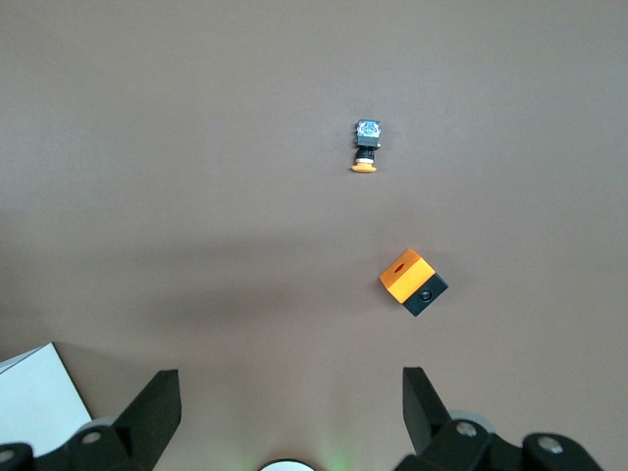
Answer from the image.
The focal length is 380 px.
Q: Need depth of pixel <427, 360> from the camera.
A: Around 67.7 centimetres.
Q: How far is pixel <434, 156> from pixel <427, 360>?
A: It comes to 35.7 centimetres.
Q: Pixel <46, 171>: less than 110 centimetres from camera?
A: Yes.
Q: Tell me the distance from the viewpoint to pixel <155, 64>.
A: It's about 59.1 centimetres away.
Q: Measure pixel <155, 64> to pixel <195, 190>, straight line.
A: Looks like 20.5 centimetres.
Q: From the viewpoint of this shot, is pixel <541, 47> under 40 centimetres away?
A: No.
Q: What's the camera depth reading for pixel <195, 190>?
A: It's roughly 62.5 centimetres from the lens.
Q: From pixel <46, 171>, how far is pixel <267, 152>?
A: Just about 36.5 centimetres.
